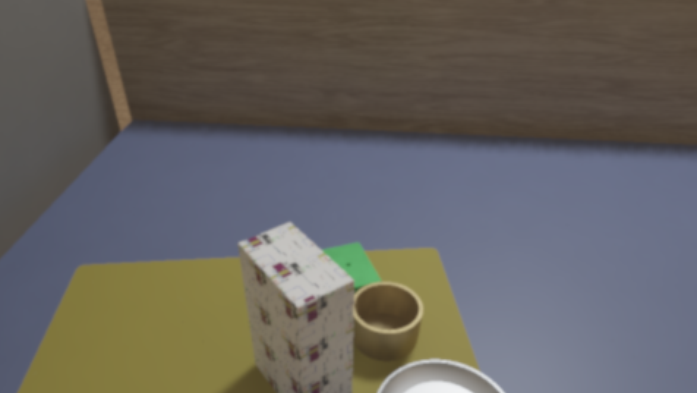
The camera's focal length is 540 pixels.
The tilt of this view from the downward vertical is 57 deg.
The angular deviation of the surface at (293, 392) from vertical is 0 deg.
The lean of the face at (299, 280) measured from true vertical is 90 deg.
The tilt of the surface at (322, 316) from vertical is 0 deg.
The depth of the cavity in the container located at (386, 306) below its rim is 4.8 cm.
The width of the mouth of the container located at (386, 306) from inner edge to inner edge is 7.5 cm.
